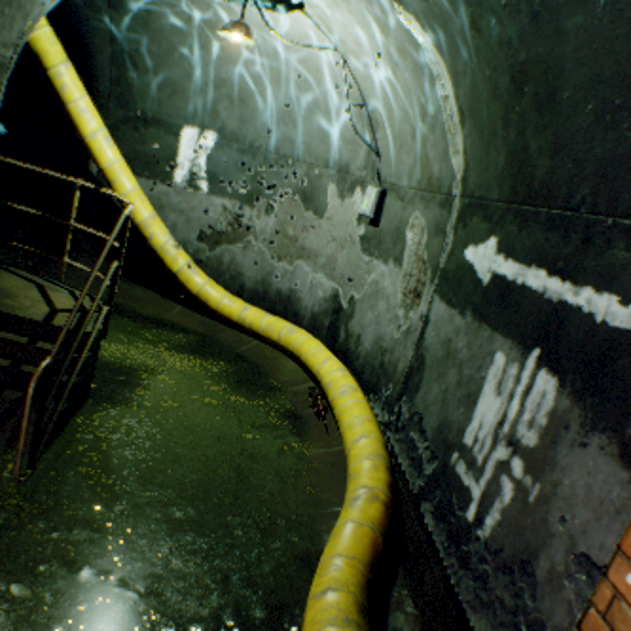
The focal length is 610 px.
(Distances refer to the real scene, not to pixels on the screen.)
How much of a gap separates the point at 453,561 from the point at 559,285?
6.56ft

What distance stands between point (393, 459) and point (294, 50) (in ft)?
18.4

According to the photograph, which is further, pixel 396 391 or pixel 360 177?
pixel 360 177

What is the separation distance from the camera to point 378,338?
25.2 ft

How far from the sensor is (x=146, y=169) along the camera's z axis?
10.4 m

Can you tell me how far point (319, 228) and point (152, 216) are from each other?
269 centimetres

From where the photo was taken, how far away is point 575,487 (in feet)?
10.2

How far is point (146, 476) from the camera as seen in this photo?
553 cm

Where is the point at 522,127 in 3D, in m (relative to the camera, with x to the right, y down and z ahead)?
(1.43, -1.28, 4.44)

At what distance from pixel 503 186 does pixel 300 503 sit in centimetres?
325

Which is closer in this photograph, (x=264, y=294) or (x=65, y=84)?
(x=65, y=84)

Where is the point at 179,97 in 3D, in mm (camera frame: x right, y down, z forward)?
(-2201, -3427, 9906)

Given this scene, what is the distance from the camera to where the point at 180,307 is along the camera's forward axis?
10.4m

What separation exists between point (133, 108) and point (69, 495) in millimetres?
7171

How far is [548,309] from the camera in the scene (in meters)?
3.86

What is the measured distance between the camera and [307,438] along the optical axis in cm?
698

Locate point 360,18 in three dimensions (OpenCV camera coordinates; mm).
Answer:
(451, -3057, 6642)

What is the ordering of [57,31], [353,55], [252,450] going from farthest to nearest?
[57,31] → [353,55] → [252,450]

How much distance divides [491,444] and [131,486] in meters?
3.16

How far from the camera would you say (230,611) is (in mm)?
3957

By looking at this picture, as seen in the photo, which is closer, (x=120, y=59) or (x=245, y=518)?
(x=245, y=518)

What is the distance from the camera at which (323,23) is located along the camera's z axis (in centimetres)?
743

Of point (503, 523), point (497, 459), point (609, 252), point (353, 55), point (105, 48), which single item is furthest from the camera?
point (105, 48)
